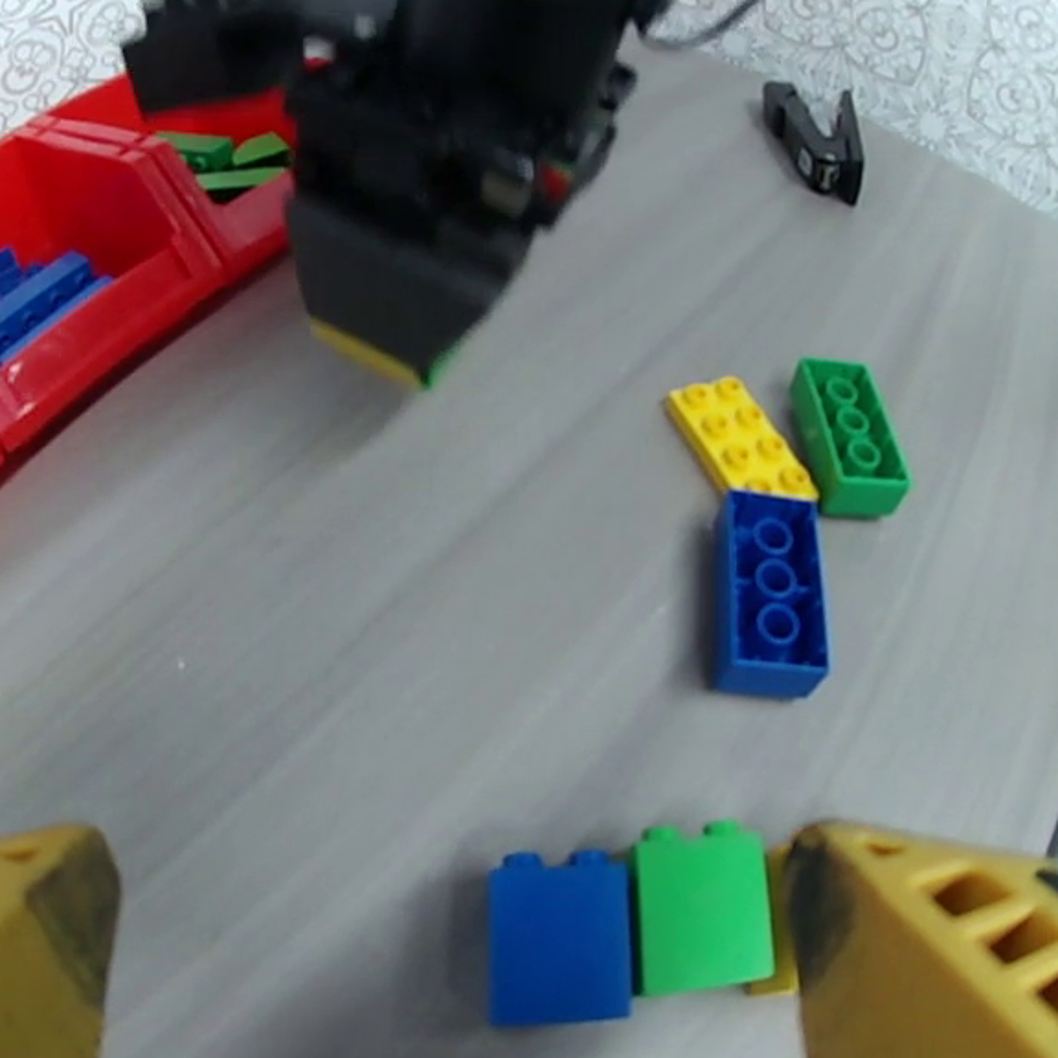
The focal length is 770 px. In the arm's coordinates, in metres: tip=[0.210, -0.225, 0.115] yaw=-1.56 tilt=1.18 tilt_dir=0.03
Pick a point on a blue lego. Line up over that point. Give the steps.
Blue lego: at (559, 921)
Spot straight below the gripper: (454, 968)
Gap right in the picture ≈ 0.024 m
Gap up in the picture ≈ 0.007 m
Picture right, in the arm's axes = (cos(yaw), sin(yaw)) = (cos(-1.56), sin(-1.56)) = (0.011, -1.000)
Picture up, in the arm's axes = (-sin(yaw), cos(yaw)) = (1.000, 0.011)
Move = gap right × picture right + gap up × picture up = 0.024 × (0.011, -1.000) + 0.007 × (1.000, 0.011) = (0.007, -0.024) m
Goal = tip + move = (0.210, -0.225) + (0.007, -0.024) = (0.217, -0.249) m
Distance to move = √(0.007² + (-0.024)²) = 0.025 m
Lined up before moving (within 0.02 m)? 0.025 ≥ 0.02, so no
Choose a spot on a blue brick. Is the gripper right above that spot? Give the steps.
Blue brick: at (768, 548)
Spot straight below the gripper: (454, 968)
Gap right in the picture ≈ 0.100 m
Gap up in the picture ≈ 0.115 m
Picture right, in the arm's axes = (cos(yaw), sin(yaw)) = (cos(-1.56), sin(-1.56)) = (0.011, -1.000)
Picture up, in the arm's axes = (-sin(yaw), cos(yaw)) = (1.000, 0.011)
Move = gap right × picture right + gap up × picture up = 0.100 × (0.011, -1.000) + 0.115 × (1.000, 0.011) = (0.116, -0.099) m
Goal = tip + move = (0.210, -0.225) + (0.116, -0.099) = (0.326, -0.324) m
Distance to move = √(0.116² + (-0.099)²) = 0.153 m
Lined up (within 0.02 m)? 0.153 ≥ 0.02, so no
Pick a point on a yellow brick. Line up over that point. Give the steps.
Yellow brick: at (742, 450)
Spot straight below the gripper: (454, 968)
Gap right in the picture ≈ 0.106 m
Gap up in the picture ≈ 0.164 m
Picture right, in the arm's axes = (cos(yaw), sin(yaw)) = (cos(-1.56), sin(-1.56)) = (0.011, -1.000)
Picture up, in the arm's axes = (-sin(yaw), cos(yaw)) = (1.000, 0.011)
Move = gap right × picture right + gap up × picture up = 0.106 × (0.011, -1.000) + 0.164 × (1.000, 0.011) = (0.165, -0.104) m
Goal = tip + move = (0.210, -0.225) + (0.165, -0.104) = (0.375, -0.329) m
Distance to move = √(0.165² + (-0.104)²) = 0.195 m
Lined up before moving (within 0.02 m)? 0.195 ≥ 0.02, so no
